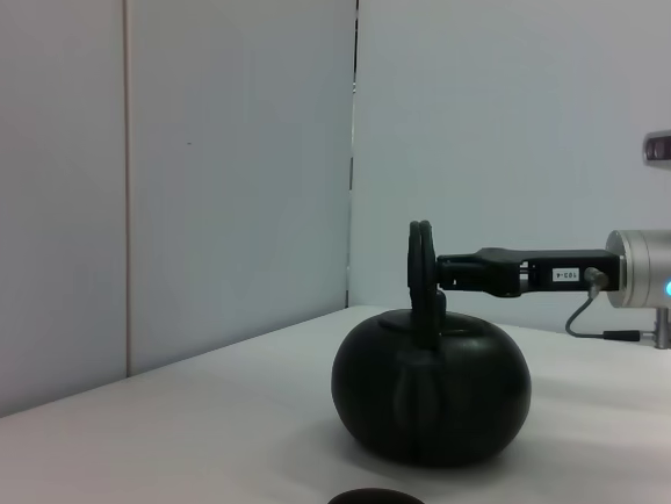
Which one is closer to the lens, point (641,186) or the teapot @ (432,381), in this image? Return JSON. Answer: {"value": "teapot @ (432,381)"}
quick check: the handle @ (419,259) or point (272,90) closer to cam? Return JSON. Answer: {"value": "handle @ (419,259)"}
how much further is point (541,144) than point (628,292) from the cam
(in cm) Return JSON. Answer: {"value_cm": 37.6}
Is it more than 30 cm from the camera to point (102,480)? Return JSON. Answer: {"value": true}
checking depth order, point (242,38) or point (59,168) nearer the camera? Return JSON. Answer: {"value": "point (59,168)"}
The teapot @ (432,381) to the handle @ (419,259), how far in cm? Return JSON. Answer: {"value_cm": 7.7}
